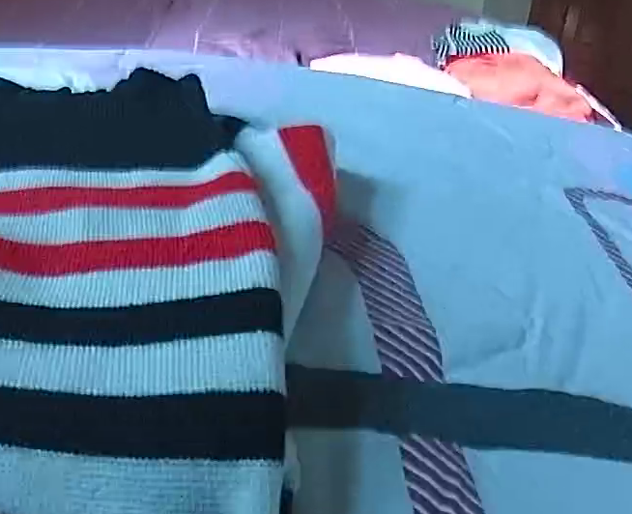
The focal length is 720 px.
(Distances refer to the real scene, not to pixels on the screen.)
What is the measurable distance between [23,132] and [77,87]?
9.2cm

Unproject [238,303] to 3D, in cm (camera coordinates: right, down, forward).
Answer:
(-2.2, 1.3, 20.7)

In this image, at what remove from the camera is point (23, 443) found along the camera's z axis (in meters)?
0.160

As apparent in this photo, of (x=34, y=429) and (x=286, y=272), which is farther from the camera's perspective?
(x=286, y=272)

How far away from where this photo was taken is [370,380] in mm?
225

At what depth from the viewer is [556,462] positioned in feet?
0.699

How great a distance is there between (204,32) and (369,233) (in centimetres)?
110.6

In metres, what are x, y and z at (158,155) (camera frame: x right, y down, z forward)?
(-0.061, -0.042, 0.285)

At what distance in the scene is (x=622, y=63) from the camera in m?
3.116

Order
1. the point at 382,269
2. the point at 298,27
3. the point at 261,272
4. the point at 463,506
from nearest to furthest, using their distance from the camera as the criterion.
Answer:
the point at 463,506
the point at 261,272
the point at 382,269
the point at 298,27

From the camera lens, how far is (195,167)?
27.9 centimetres

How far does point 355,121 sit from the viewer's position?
396 mm

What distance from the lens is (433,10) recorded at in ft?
6.069

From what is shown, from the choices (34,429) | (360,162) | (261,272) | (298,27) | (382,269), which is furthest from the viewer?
(298,27)

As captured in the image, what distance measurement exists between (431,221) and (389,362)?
0.104 m

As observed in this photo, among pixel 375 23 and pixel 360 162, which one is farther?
pixel 375 23

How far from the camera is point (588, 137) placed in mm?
463

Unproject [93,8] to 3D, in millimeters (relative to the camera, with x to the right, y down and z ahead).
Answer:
(-493, -610, 1605)

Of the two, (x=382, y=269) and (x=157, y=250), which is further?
(x=382, y=269)

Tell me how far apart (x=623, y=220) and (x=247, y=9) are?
1300 mm

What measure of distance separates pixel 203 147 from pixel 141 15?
1.384m

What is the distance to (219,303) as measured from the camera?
207 mm

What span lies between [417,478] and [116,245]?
0.120 m
